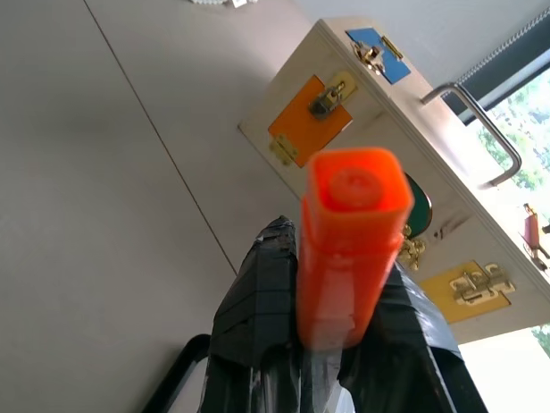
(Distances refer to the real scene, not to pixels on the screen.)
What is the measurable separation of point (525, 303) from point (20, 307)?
0.342m

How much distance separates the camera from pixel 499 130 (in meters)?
0.285

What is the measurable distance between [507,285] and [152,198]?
28.0 cm

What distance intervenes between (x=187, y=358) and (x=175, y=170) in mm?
143

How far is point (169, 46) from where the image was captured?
34.3 centimetres

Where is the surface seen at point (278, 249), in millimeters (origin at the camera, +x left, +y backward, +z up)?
(-1, -74, -9)

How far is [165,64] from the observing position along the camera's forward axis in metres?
0.328

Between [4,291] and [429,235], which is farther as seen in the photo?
[429,235]

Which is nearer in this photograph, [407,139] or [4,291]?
[4,291]

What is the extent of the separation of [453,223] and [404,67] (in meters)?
0.145

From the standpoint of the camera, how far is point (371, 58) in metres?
0.269

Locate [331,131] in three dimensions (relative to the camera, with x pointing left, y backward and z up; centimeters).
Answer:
(-4.7, -28.8, 6.1)

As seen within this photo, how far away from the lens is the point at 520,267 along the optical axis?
0.868 ft

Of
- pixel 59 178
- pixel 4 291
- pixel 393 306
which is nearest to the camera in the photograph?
pixel 393 306

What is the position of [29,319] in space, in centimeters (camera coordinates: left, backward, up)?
(12.6, -17.7, -5.8)

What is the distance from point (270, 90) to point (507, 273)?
0.240 meters

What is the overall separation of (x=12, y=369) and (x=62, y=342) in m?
0.022

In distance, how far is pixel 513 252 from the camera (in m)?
0.262

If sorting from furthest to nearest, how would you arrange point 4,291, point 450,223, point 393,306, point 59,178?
point 450,223 → point 59,178 → point 4,291 → point 393,306

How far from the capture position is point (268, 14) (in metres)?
0.497

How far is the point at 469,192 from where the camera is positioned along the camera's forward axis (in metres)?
0.258

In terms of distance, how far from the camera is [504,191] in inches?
11.25

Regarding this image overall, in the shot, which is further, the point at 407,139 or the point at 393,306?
the point at 407,139
